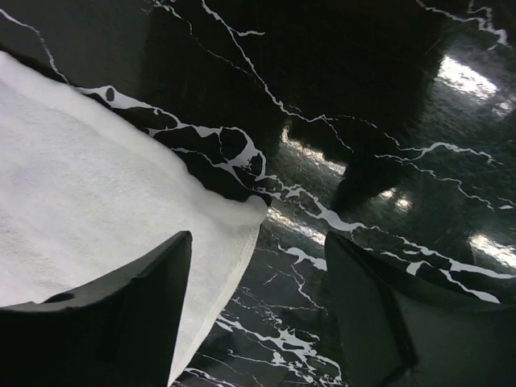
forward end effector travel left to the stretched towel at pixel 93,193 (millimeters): 44
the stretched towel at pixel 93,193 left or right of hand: left
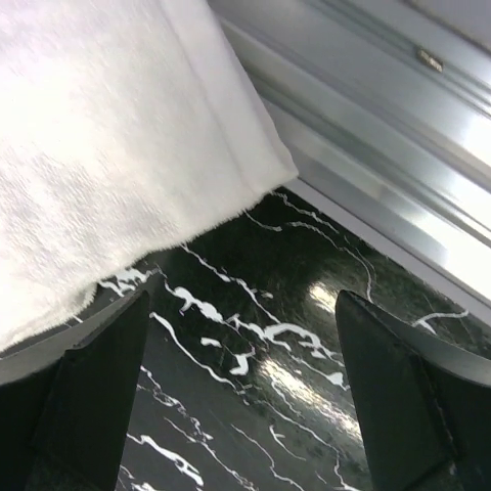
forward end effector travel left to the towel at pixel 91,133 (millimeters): 65
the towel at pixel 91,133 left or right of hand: left
